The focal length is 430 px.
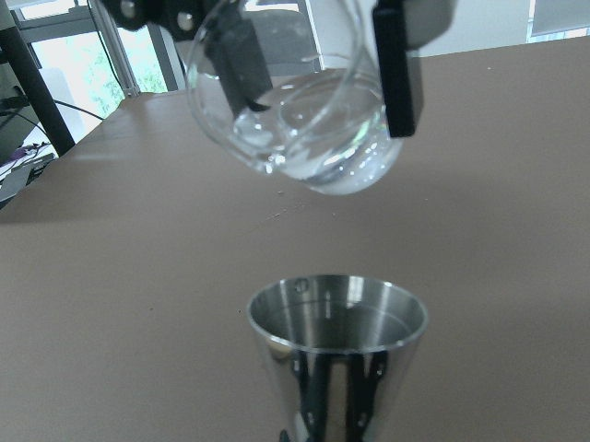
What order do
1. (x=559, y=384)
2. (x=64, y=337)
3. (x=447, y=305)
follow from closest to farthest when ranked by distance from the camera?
(x=559, y=384), (x=447, y=305), (x=64, y=337)

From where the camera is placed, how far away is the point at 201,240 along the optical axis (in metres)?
0.525

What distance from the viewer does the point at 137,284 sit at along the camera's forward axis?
0.473 metres

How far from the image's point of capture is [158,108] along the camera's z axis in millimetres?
1009

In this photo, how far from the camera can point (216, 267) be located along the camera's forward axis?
47.8 cm

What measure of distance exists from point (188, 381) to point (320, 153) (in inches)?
11.46

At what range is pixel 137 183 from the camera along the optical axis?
68.6cm

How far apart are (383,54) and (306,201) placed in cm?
44.3

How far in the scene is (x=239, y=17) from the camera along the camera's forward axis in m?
0.121

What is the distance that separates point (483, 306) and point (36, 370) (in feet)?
1.335

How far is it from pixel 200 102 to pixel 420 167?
0.504 meters

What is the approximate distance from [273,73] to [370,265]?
1.111ft

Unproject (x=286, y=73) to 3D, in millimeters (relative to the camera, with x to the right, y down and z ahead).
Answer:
(-3, -44, 125)

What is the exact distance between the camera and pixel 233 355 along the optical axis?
1.220 feet

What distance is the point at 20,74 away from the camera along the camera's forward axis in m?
0.784

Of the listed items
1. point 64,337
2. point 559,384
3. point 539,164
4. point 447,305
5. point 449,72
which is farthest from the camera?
point 449,72

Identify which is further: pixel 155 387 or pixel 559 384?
pixel 155 387

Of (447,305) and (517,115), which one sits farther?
(517,115)

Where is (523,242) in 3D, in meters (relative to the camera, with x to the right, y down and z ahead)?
(0.230, 0.019, 0.433)

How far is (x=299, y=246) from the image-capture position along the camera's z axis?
1.596 ft

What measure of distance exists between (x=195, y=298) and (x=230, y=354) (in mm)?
88

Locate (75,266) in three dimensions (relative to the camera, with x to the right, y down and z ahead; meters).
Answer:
(-0.268, 0.053, 0.522)

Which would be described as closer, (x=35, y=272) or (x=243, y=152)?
(x=243, y=152)
